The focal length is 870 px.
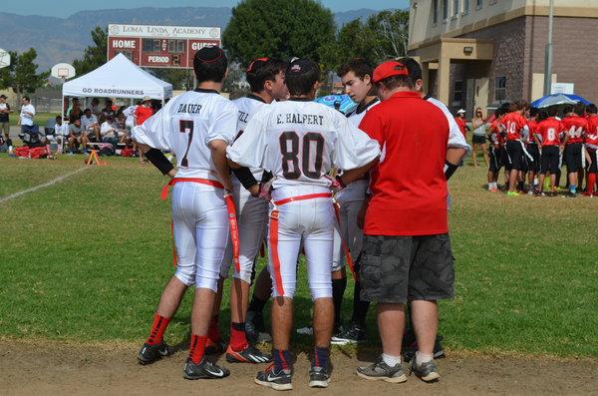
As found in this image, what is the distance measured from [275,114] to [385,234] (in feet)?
3.53

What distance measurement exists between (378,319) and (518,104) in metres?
14.3

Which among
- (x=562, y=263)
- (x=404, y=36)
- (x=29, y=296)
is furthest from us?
(x=404, y=36)

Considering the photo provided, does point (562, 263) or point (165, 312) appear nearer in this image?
point (165, 312)

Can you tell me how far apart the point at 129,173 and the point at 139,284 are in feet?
46.5

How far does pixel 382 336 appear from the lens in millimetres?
5887

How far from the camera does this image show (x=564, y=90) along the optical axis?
33969mm

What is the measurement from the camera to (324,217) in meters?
5.68

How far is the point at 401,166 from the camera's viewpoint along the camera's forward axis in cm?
571

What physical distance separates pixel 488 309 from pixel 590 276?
7.59 ft

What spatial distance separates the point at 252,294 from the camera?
7551 mm

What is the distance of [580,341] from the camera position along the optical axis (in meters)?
6.86

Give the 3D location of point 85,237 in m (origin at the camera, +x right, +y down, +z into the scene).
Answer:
(-2.86, 0.53, 11.61)

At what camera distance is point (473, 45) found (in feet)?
133

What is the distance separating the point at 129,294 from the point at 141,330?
136cm

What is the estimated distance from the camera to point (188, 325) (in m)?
7.25

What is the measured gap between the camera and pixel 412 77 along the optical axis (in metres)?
6.25

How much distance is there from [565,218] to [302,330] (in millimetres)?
9452

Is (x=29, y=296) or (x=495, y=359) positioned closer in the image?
(x=495, y=359)

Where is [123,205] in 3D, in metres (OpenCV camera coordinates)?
(-3.11, 0.14, 15.35)

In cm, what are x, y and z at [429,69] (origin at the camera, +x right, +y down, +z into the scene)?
(689, -681, 4600)

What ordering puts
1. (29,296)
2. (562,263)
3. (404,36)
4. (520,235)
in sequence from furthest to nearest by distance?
(404,36) → (520,235) → (562,263) → (29,296)

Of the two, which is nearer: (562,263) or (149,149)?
(149,149)
